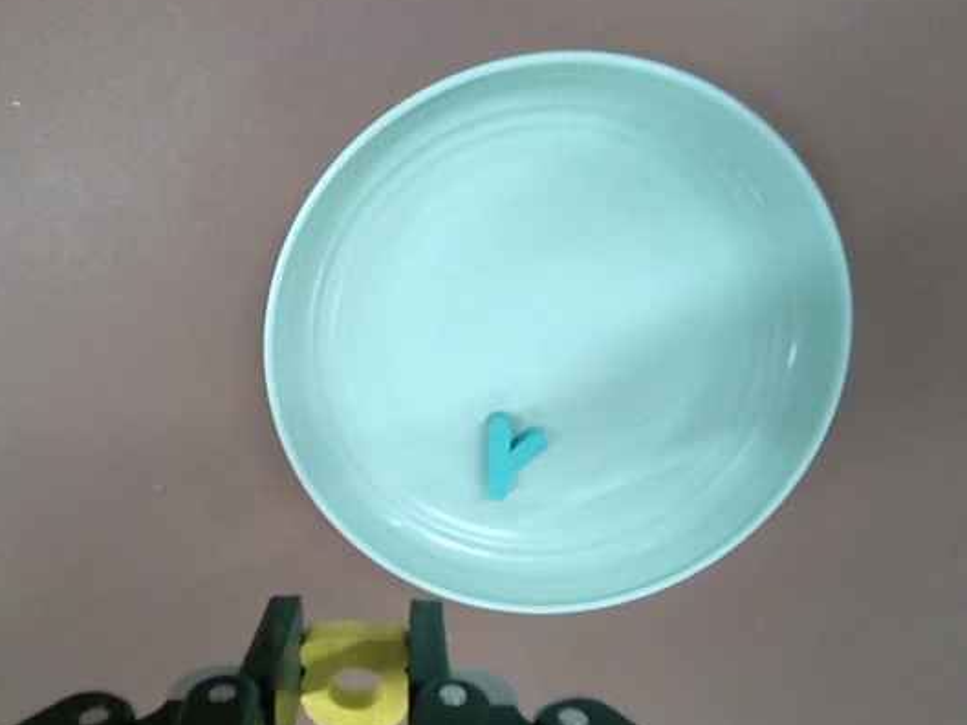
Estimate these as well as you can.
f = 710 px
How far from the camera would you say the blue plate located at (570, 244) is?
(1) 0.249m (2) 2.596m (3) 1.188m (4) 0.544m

1

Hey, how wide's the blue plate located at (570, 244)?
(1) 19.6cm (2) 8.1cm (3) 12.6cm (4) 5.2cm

1

